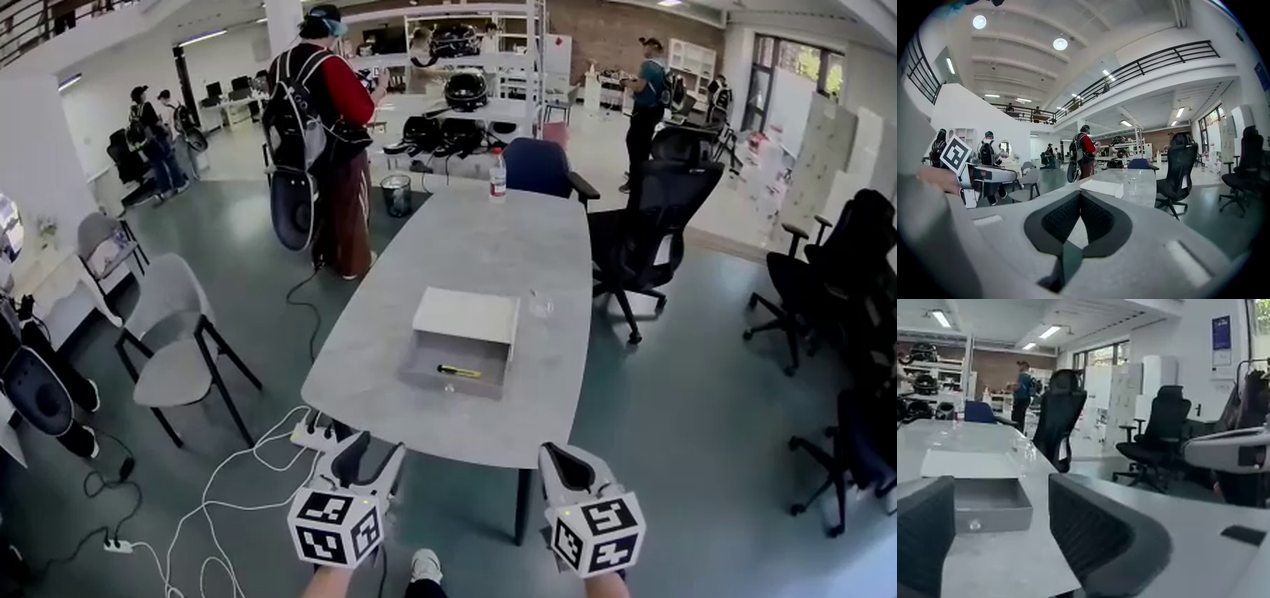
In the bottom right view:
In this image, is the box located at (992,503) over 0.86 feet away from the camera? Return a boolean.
true

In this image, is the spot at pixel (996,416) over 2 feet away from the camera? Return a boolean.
true

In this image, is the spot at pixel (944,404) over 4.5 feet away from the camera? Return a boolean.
true

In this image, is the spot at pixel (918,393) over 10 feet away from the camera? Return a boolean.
false

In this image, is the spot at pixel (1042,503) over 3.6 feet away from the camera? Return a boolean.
false

